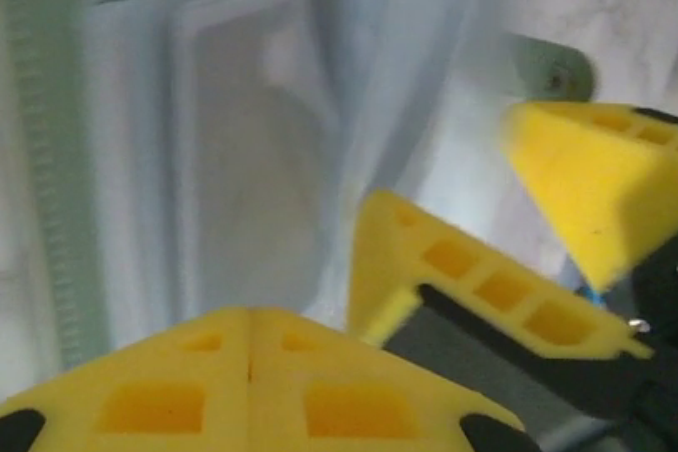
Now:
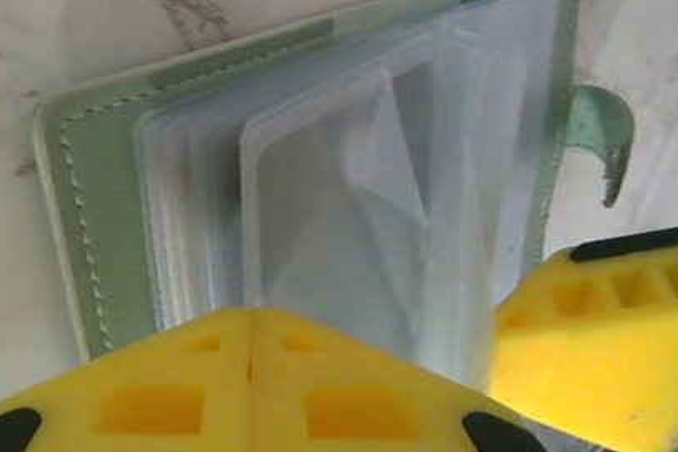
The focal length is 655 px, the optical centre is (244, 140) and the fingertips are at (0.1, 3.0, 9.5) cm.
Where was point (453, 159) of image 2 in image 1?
[362, 71]
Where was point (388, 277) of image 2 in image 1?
[301, 168]
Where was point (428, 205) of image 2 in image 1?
[339, 110]
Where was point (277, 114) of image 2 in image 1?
[205, 15]
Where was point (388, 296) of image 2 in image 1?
[300, 185]
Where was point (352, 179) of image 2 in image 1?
[269, 79]
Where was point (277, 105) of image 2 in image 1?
[205, 8]
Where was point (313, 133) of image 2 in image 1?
[236, 35]
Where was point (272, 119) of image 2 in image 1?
[201, 19]
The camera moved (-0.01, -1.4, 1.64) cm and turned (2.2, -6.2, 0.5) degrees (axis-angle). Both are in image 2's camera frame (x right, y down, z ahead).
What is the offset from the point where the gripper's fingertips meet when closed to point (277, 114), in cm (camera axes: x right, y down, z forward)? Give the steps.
In image 1: (205, 15)
Lens distortion: small
Without the rotation = (205, 15) rotated by (-2.2, 6.2, -0.5) degrees = (275, 41)
Parallax in y = 41 − 114 = -73 px
Pixels from centre = 41 − 140 = -99 px
Depth = (focal length × move down − pixels from centre × move ahead) ÷ parallax = (655 × (-1.4) − (-99) × 1.64) ÷ (-73) = (-917 − (-162.36)) ÷ (-73) = -754.64 ÷ (-73) = 10.3 cm
Right of the camera = (x − centre x) × depth ÷ focal length = (277 − 244) × 10.3 ÷ 655 = 0.5 cm
Down from the camera = (y − centre y) × depth ÷ focal length = (114 − 140) × 10.3 ÷ 655 = -0.4 cm
From the fingertips = (right, down, depth) − fingertips = (0.5, -0.4, 10.3) − (0.1, 3.0, 9.5) = (0.4, -3.4, 0.8) cm
Between the fingers? no
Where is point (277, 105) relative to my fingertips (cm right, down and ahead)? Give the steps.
In image 1: (205, 8)
Lens distortion: small
Without the rotation = (205, 8) rotated by (-2.2, 6.2, -0.5) degrees = (275, 34)
Parallax in y = 34 − 105 = -71 px
Pixels from centre = 34 − 140 = -106 px
Depth = (focal length × move down − pixels from centre × move ahead) ÷ parallax = (655 × (-1.4) − (-106) × 1.64) ÷ (-71) = (-917 − (-173.84)) ÷ (-71) = -743.16 ÷ (-71) = 10.5 cm
Right of the camera = (x − centre x) × depth ÷ focal length = (277 − 244) × 10.5 ÷ 655 = 0.5 cm
Down from the camera = (y − centre y) × depth ÷ focal length = (105 − 140) × 10.5 ÷ 655 = -0.6 cm
From the fingertips = (right, down, depth) − fingertips = (0.5, -0.6, 10.5) − (0.1, 3.0, 9.5) = (0.4, -3.6, 1.0) cm
Between the fingers? no
